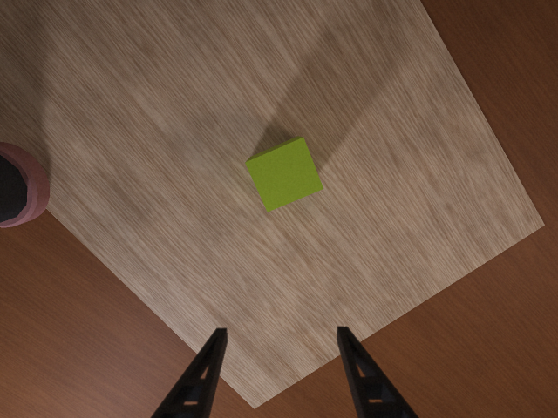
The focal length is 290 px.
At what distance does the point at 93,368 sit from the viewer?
38.3 centimetres

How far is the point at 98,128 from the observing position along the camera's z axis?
30.2cm

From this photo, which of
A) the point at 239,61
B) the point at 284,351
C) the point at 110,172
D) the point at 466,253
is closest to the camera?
the point at 239,61

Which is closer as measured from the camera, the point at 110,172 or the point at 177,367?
the point at 110,172

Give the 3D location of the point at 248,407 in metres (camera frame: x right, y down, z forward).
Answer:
(-0.042, 0.279, 0.404)

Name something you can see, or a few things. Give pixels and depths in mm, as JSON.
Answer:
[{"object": "block", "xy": [284, 173], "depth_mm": 258}]

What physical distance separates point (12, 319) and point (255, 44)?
1.438ft

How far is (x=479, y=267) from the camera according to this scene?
35.3 cm

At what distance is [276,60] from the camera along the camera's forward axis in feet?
0.94

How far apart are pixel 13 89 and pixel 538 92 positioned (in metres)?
0.54

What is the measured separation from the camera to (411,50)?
0.943 ft

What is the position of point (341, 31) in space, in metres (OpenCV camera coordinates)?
(0.061, -0.173, 0.282)

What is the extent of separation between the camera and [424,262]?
0.35m

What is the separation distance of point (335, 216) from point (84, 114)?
0.29 meters

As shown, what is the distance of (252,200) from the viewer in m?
0.33

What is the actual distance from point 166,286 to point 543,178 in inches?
17.90

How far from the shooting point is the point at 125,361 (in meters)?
0.38

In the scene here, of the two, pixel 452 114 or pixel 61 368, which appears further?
pixel 61 368
